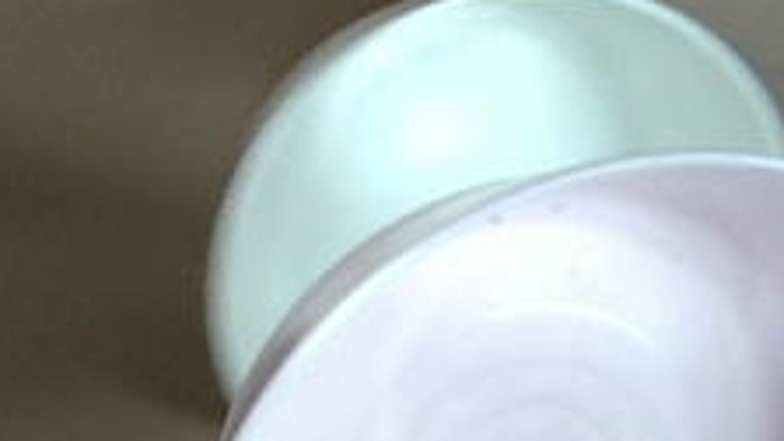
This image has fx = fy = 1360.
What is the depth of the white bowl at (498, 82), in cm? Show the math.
Actual span ≈ 11.2 cm
Edge pixels: (210, 246), (706, 28)
Span in pixels = √((706 − 210)² + (246 − 28)²) = 542 px
Depth = focal length × actual span ÷ span in pixels = 1360 × 11.2 ÷ 542 = 28.1 cm
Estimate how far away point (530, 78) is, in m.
0.28
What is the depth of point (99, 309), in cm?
29.6
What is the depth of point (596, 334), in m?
0.19
